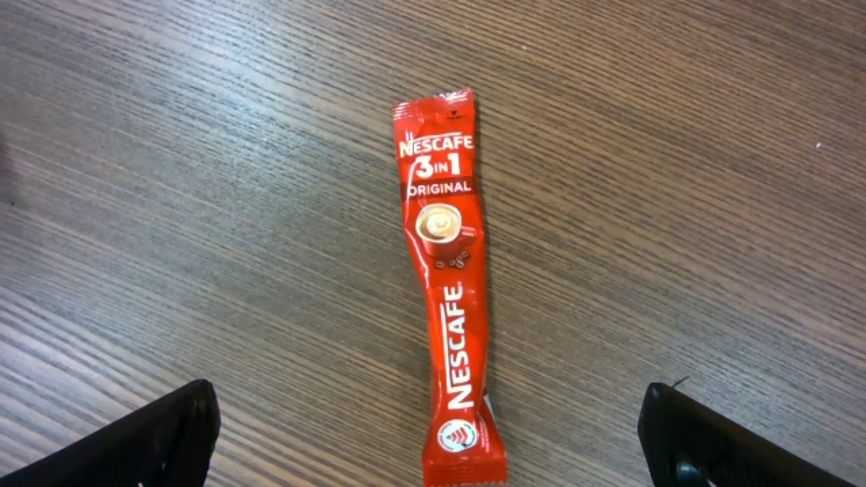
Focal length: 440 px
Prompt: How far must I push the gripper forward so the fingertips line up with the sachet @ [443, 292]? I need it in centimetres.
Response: 7.6

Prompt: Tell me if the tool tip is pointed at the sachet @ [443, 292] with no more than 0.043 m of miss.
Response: Yes.

